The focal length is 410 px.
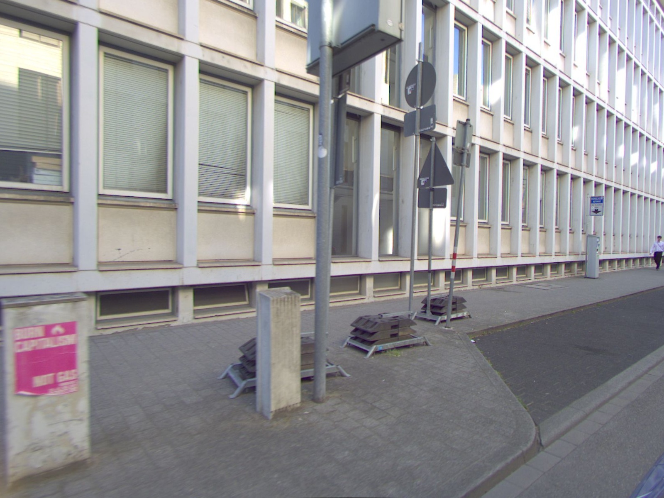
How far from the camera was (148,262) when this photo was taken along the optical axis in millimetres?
6005

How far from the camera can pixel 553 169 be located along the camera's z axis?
46.9 ft

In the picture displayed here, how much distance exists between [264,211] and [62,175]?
9.24 feet

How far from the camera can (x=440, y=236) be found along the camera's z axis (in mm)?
10396

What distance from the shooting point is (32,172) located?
5.45m

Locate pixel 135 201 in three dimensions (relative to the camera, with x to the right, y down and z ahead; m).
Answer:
(-2.76, -0.64, 5.93)

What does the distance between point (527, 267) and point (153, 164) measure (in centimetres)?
1203

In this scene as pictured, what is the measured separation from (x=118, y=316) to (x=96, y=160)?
6.73 feet

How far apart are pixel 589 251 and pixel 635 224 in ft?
25.6

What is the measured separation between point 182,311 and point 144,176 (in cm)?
200

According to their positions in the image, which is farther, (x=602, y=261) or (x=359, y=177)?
(x=602, y=261)

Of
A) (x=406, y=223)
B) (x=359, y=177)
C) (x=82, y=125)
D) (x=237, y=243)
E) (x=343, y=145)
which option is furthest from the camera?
(x=406, y=223)

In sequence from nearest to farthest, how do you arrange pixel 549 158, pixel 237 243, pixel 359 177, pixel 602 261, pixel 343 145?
pixel 343 145, pixel 237 243, pixel 359 177, pixel 549 158, pixel 602 261

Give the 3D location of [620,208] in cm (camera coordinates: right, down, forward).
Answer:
(1392, -186, 1927)

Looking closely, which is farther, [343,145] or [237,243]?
[237,243]

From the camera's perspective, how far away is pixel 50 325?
542cm

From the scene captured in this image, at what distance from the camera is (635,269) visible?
19298 millimetres

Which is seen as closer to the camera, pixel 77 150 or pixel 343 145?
pixel 343 145

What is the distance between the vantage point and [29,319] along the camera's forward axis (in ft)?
17.4

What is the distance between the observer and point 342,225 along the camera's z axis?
12839 millimetres

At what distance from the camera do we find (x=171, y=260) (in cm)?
624

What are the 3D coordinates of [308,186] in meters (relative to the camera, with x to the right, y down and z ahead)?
(-0.45, -1.17, 7.94)

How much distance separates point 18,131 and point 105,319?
8.19ft
